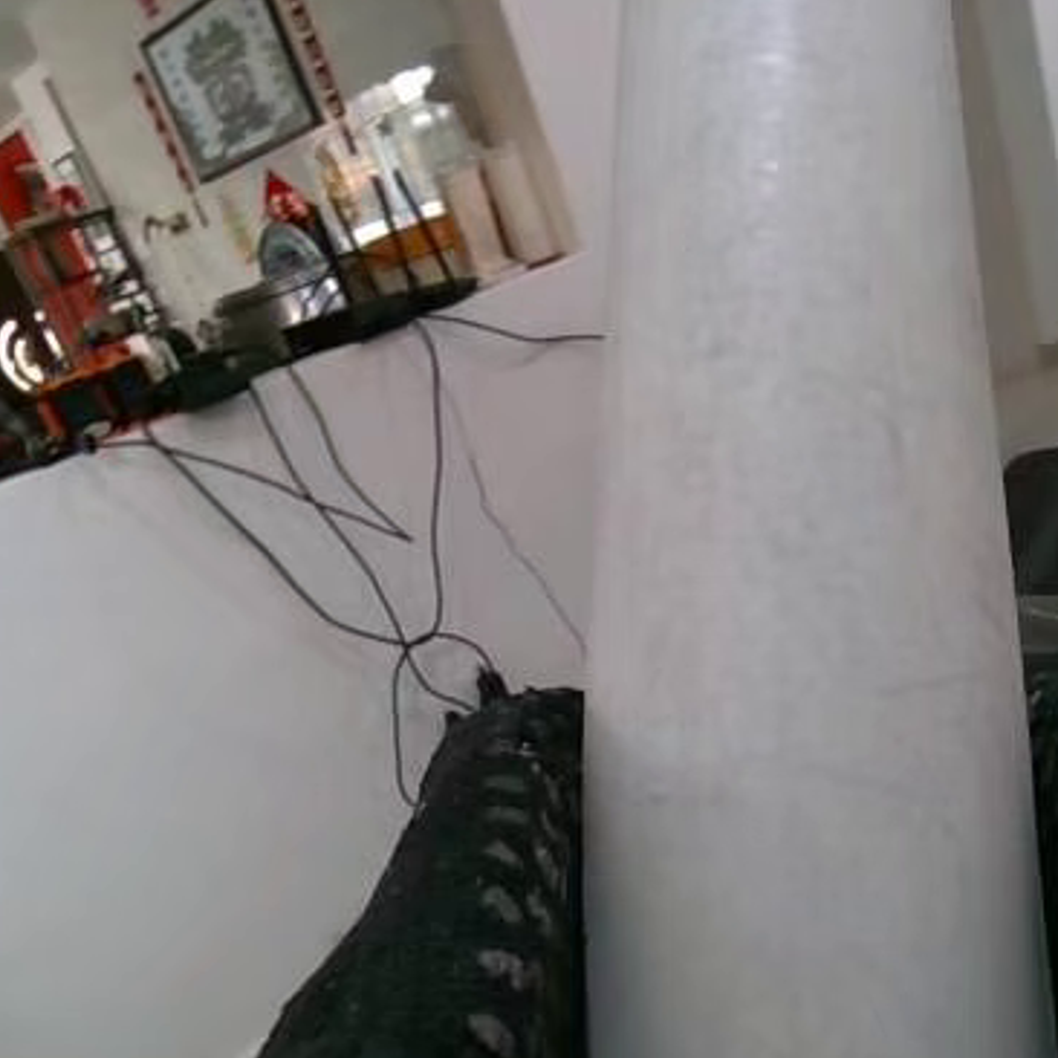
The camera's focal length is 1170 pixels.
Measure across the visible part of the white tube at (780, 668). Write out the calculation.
Real size ≈ 3.0 cm
Opposite edges: (591, 673), (1016, 664)
Size in pixels = √((1016 - 591)² + (673 - 664)²) = 425 px
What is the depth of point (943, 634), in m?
0.078
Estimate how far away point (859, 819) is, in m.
0.073
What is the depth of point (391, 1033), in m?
0.059
